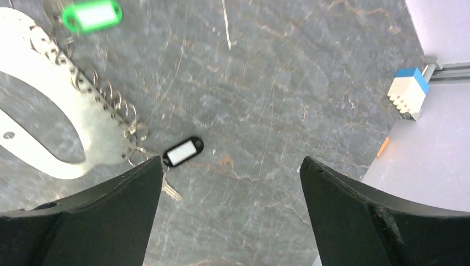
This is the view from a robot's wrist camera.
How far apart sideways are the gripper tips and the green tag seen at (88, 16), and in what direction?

It comes to 12.5 cm left.

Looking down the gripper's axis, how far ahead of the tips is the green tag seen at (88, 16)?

Around 12.9 cm forward.

